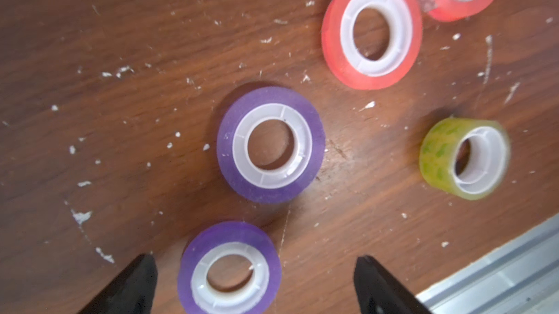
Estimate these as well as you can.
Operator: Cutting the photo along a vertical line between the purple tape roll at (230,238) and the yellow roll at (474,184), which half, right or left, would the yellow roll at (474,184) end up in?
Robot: right
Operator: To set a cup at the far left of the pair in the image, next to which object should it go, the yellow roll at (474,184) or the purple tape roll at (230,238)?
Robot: the purple tape roll
